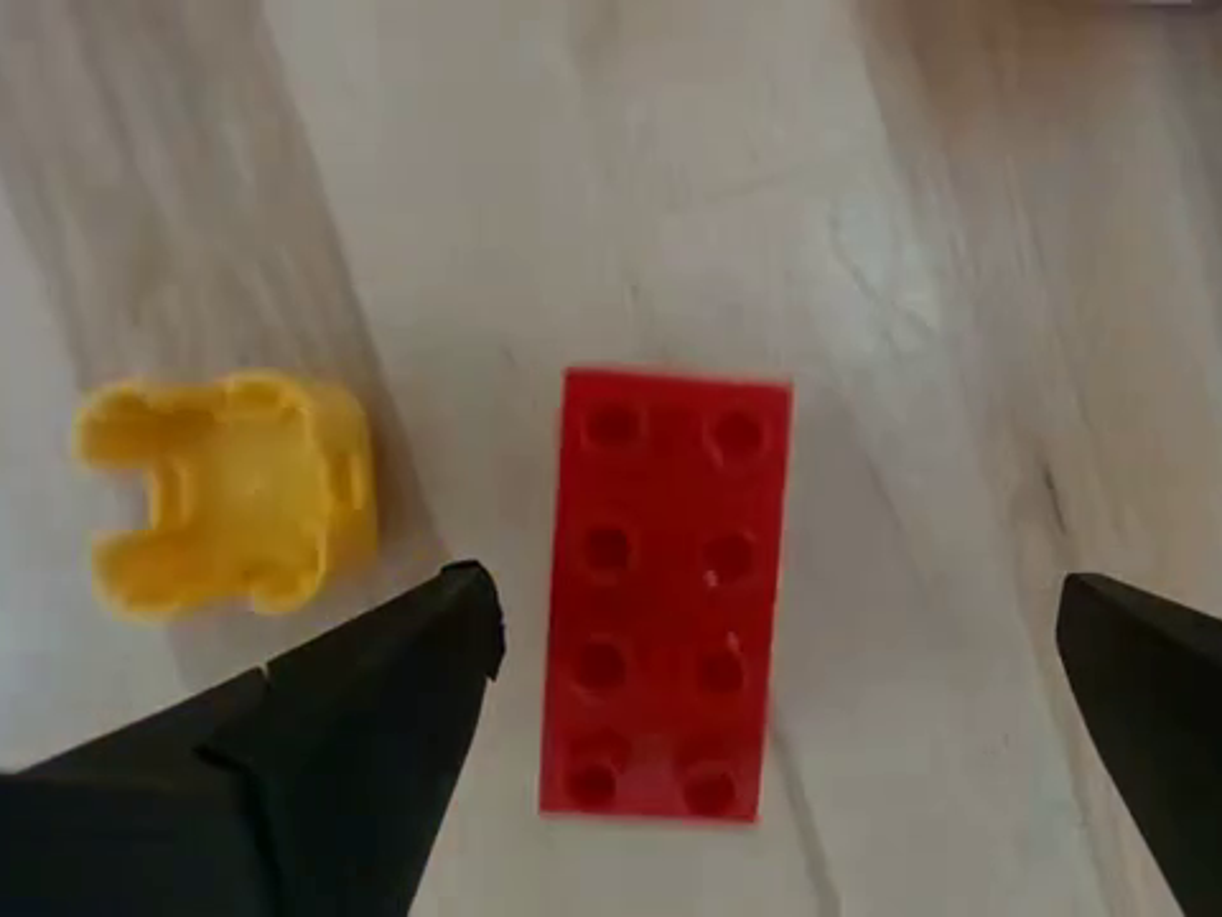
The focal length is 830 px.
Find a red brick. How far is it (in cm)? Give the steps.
Pixel: (663, 592)
Opposite edges: (650, 815), (679, 378)
Size in pixels = √((679 - 650)² + (815 - 378)²) = 438 px
Real size ≈ 5.9 cm
Depth = focal length · real size / size in pixels = 830 · 5.9 / 438 = 11.2 cm
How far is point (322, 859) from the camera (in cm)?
6.9
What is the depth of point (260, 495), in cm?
12.7
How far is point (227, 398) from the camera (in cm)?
12.1
